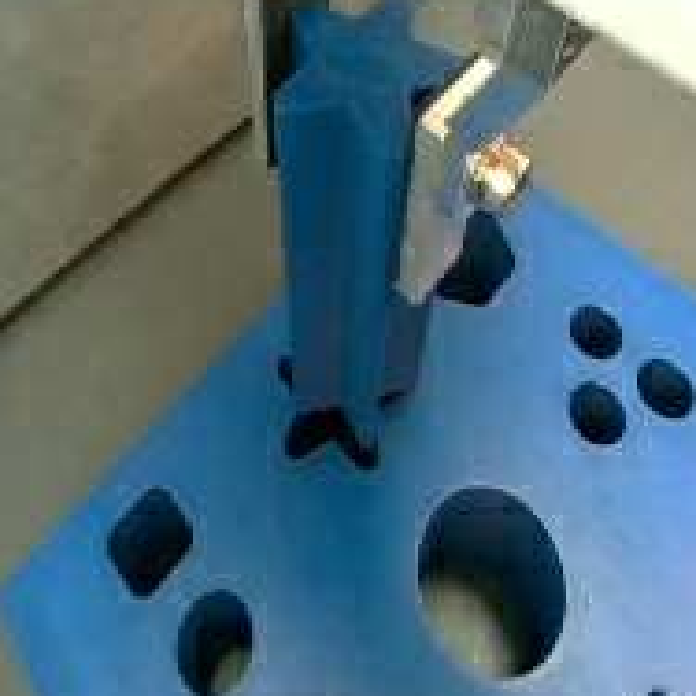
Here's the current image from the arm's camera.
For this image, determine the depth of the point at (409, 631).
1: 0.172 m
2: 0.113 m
1
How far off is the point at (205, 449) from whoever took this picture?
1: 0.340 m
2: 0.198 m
2
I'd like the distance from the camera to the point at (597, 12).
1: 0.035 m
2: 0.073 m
2
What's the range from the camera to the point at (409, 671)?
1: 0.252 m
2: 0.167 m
2
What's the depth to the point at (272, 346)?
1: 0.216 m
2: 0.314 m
1
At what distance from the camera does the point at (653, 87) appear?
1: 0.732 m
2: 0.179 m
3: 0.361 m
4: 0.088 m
3
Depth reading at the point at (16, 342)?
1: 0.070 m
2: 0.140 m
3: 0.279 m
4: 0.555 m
3
